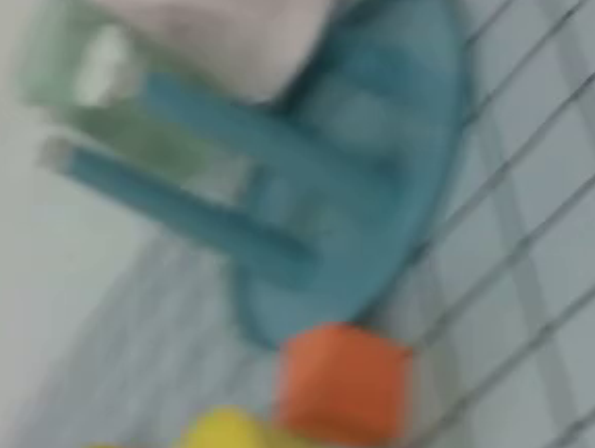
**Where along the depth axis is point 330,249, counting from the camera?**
about 19.5 inches

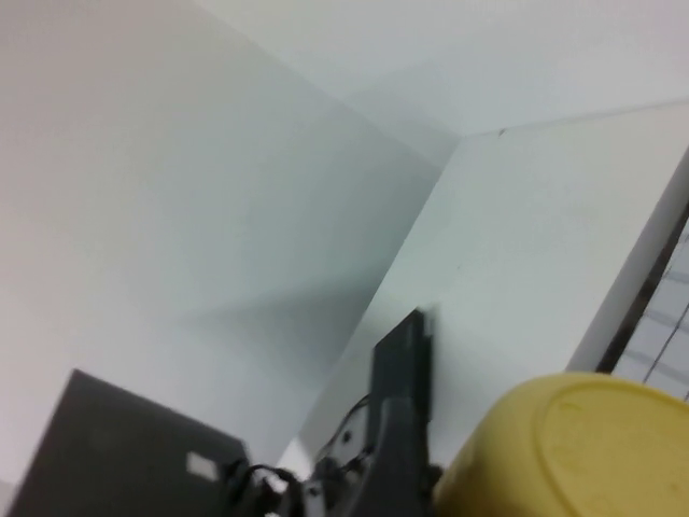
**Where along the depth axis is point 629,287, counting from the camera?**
about 25.4 inches

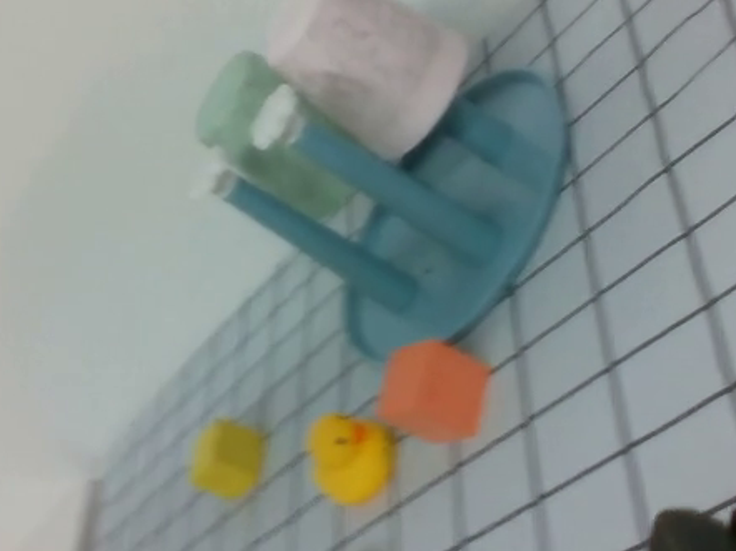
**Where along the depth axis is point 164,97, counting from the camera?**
about 23.8 inches

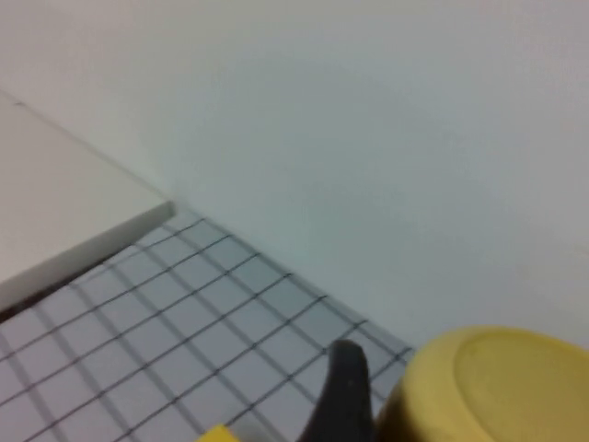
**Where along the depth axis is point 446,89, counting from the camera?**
about 12.4 inches

